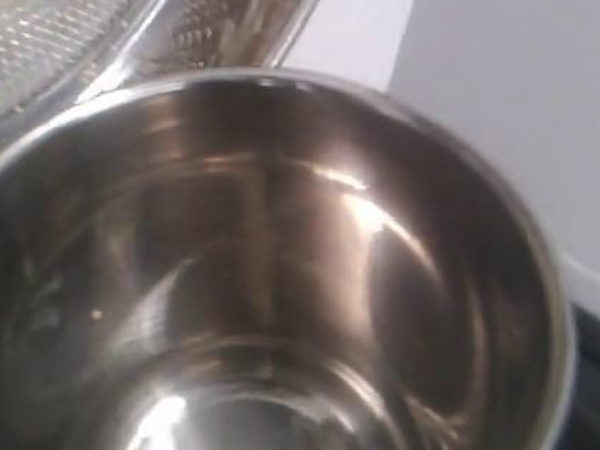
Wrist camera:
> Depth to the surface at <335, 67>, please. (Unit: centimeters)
34.7cm
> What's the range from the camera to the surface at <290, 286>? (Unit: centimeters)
11.9cm
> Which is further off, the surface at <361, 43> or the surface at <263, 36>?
the surface at <361, 43>
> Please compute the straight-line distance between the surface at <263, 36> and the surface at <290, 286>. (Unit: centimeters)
9.5cm
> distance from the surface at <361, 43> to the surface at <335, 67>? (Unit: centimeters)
2.2cm
